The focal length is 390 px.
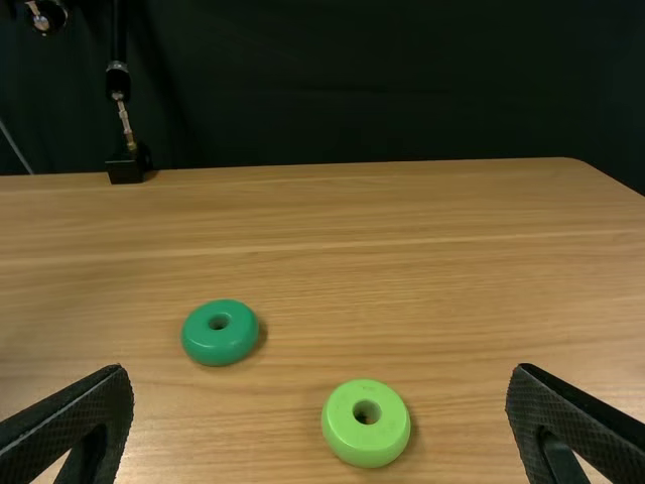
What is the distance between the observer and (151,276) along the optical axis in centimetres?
38.1

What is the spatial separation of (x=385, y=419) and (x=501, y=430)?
0.079 meters

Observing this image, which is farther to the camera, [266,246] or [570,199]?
[570,199]

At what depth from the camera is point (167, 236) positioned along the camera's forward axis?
443mm

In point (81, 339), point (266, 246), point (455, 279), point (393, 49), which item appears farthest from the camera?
point (393, 49)

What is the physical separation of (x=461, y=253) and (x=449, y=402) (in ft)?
0.607

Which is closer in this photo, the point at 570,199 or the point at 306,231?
the point at 306,231

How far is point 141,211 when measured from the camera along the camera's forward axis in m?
0.493

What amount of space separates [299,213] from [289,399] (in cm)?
26.1

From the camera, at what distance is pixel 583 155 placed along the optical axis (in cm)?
69.4

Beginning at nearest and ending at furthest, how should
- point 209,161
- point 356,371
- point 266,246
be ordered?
point 356,371, point 266,246, point 209,161

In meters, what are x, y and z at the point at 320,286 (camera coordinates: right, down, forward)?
(0.005, 0.040, 0.364)

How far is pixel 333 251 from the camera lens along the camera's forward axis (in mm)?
413

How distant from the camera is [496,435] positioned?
24.2 cm

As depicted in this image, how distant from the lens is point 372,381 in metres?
0.253

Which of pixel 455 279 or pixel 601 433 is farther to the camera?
pixel 455 279

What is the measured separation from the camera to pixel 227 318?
0.306 m

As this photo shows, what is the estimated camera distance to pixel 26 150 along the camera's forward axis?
2.239 ft

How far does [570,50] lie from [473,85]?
6.01 inches

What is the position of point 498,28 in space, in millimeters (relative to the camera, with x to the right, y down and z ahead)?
(279, -330, 593)

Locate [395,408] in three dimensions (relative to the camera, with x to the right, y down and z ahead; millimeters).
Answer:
(48, 100, 236)

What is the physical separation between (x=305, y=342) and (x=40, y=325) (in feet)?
0.740

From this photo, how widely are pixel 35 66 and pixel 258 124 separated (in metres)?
0.357
